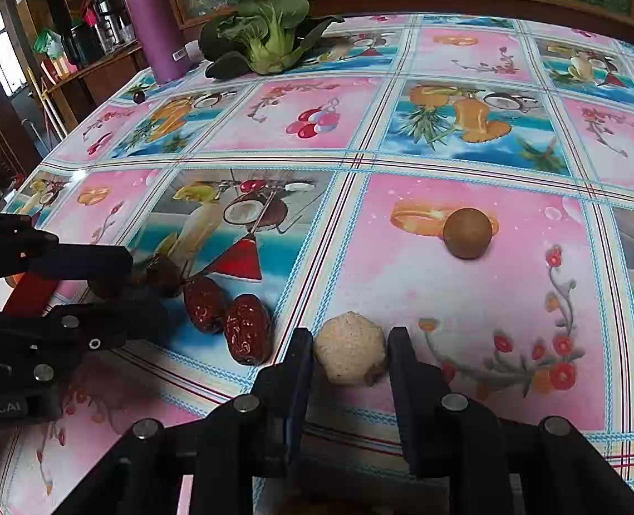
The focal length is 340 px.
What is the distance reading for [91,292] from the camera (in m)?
0.184

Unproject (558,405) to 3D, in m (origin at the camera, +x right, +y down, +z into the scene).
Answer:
(0.088, 0.056, 0.095)

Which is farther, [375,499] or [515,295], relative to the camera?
[515,295]

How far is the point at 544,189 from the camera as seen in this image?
16.0 cm

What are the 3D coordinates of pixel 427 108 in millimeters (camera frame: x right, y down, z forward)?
(82, -113, 233)

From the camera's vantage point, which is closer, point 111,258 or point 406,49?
point 111,258

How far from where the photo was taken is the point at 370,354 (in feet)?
0.365

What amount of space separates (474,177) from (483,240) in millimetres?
62

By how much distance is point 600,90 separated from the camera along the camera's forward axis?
224 millimetres

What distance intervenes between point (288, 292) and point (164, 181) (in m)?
0.152

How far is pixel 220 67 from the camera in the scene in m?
0.343

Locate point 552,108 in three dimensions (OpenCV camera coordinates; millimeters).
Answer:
(190, -123, 213)

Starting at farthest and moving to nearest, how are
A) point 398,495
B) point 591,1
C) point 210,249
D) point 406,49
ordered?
point 591,1
point 406,49
point 210,249
point 398,495

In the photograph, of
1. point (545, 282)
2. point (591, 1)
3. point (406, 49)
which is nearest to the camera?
point (545, 282)

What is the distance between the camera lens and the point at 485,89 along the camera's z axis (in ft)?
0.796

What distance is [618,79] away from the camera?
0.754 feet

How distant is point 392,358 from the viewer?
10.3 centimetres

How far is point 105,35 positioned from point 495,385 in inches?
78.36

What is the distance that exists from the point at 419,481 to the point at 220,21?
398mm

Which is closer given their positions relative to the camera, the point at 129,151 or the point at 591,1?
the point at 129,151

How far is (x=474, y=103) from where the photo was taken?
0.229 m

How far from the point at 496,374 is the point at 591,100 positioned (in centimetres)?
28.2

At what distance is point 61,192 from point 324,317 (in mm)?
334
